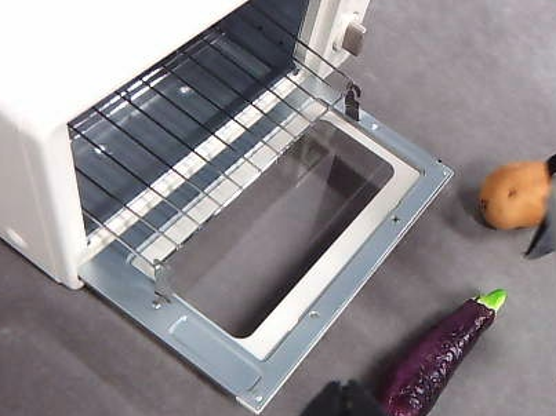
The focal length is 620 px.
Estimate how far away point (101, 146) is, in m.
0.527
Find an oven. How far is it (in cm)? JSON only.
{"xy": [29, 69], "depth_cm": 31.1}
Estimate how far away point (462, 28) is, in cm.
74.5
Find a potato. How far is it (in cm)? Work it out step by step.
Location: (513, 193)
Edge pixels: (513, 163), (517, 229)
Size in pixels = √((517 - 513)² + (229 - 163)²) = 66 px
True size ≈ 6.2 cm
Depth = focal length × true size / size in pixels = 620 × 6.2 / 66 = 58.2 cm
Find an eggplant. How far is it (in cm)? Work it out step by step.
Location: (438, 360)
Edge pixels: (422, 338), (459, 364)
Size in pixels = √((459 - 422)² + (364 - 338)²) = 45 px
True size ≈ 3.6 cm
Depth = focal length × true size / size in pixels = 620 × 3.6 / 45 = 49.6 cm
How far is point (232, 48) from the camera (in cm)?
60.6
